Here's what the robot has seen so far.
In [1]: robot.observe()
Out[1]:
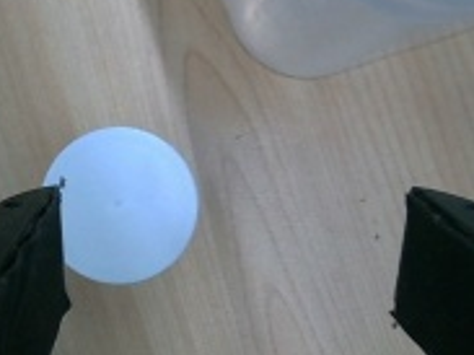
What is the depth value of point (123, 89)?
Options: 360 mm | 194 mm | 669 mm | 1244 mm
194 mm
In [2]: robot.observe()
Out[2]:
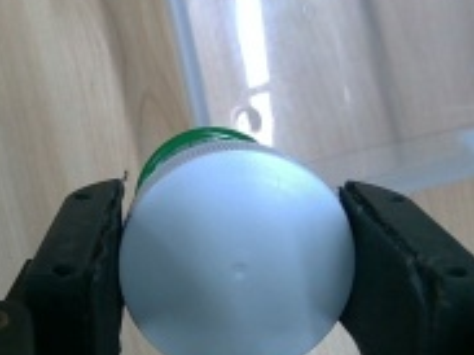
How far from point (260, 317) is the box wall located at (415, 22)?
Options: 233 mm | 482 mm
233 mm
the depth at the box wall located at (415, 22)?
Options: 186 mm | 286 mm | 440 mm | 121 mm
286 mm
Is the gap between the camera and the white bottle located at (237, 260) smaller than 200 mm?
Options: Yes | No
Yes
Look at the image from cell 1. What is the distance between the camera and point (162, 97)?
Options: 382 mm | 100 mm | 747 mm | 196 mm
196 mm
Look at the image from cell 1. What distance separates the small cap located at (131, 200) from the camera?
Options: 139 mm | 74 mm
139 mm
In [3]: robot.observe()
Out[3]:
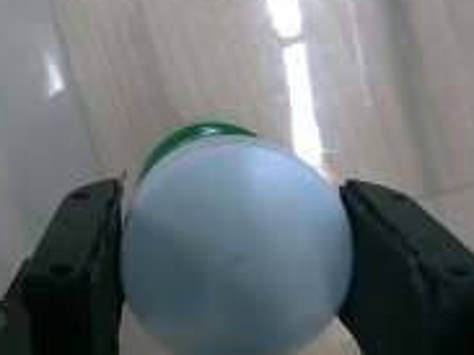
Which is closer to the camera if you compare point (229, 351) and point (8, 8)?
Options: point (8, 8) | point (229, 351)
point (229, 351)
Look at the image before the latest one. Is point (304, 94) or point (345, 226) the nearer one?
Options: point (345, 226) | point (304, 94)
point (345, 226)
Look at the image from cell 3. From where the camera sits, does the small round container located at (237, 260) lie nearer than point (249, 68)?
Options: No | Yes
Yes
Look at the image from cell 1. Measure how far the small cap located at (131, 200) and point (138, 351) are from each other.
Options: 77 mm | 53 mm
77 mm
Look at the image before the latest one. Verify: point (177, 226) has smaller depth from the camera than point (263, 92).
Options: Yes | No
Yes
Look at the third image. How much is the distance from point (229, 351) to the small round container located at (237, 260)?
15 mm
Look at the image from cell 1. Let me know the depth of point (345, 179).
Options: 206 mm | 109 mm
206 mm
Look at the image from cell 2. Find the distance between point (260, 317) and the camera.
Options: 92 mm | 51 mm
92 mm
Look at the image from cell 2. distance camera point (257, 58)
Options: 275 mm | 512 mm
275 mm
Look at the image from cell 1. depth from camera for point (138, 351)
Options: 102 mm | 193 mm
193 mm
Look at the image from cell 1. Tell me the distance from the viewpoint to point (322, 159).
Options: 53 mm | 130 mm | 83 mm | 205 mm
205 mm
